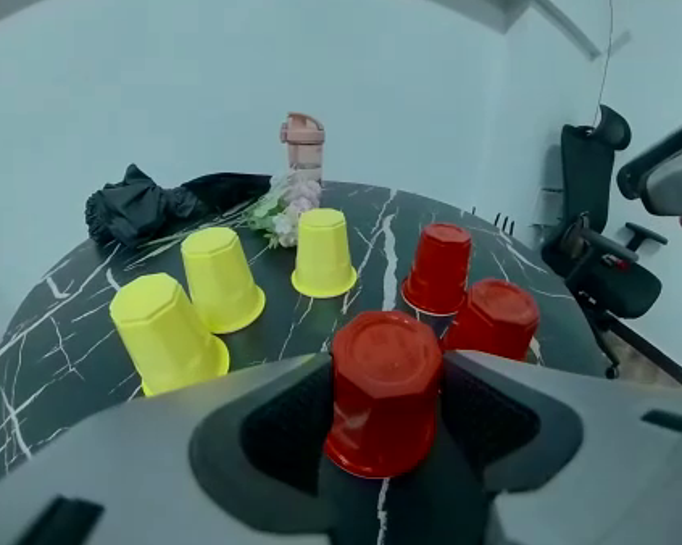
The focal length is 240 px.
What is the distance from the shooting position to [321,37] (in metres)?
0.467

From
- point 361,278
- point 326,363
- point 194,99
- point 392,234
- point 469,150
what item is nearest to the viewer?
point 326,363

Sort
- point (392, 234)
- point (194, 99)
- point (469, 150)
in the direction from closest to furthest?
point (392, 234), point (194, 99), point (469, 150)

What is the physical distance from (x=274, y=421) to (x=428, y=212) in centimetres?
48.3

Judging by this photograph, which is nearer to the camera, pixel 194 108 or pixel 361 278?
pixel 361 278

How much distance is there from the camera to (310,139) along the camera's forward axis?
0.469m

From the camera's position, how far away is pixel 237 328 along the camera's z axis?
22.1cm

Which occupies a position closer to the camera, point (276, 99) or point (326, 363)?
point (326, 363)

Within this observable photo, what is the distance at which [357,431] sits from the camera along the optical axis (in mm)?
116

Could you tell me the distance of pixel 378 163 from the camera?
0.719 m

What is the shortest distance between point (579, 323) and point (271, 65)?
2.607 feet

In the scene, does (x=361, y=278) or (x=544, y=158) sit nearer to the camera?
(x=361, y=278)

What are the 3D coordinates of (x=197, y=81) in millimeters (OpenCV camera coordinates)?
(-376, -447, 458)

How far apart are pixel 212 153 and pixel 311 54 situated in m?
0.373

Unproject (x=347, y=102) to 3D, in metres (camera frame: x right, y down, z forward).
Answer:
(0.004, -0.477, 0.587)

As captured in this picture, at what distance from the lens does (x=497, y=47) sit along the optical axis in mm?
554

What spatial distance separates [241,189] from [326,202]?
0.607ft

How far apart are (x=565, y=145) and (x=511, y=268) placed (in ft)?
2.935

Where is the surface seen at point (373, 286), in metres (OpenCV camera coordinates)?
(0.036, 0.016, 0.275)

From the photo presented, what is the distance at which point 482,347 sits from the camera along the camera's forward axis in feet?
0.434

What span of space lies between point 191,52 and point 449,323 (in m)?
0.770

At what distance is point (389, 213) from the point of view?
18.25 inches

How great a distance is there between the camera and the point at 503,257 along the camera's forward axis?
32.2cm
